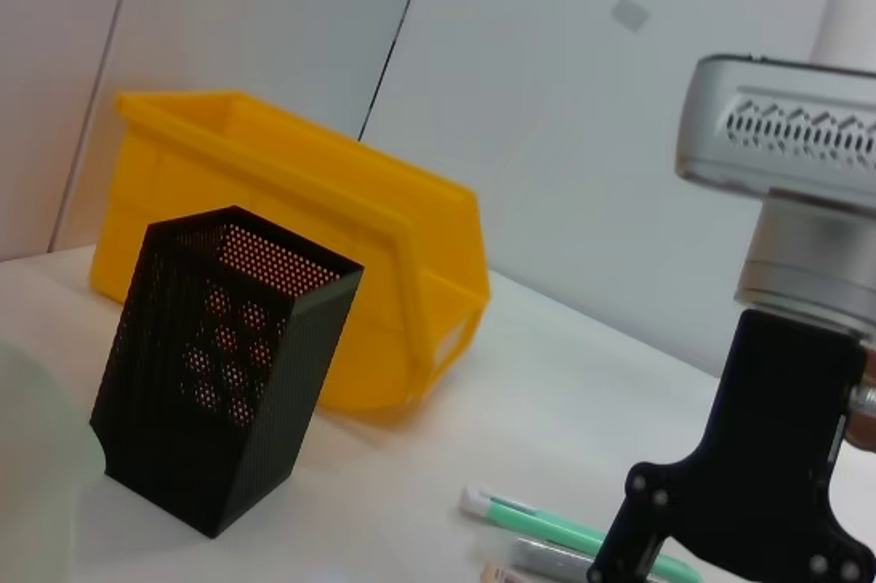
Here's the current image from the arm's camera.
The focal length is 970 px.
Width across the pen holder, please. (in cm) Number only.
9.6
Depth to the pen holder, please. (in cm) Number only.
38.4
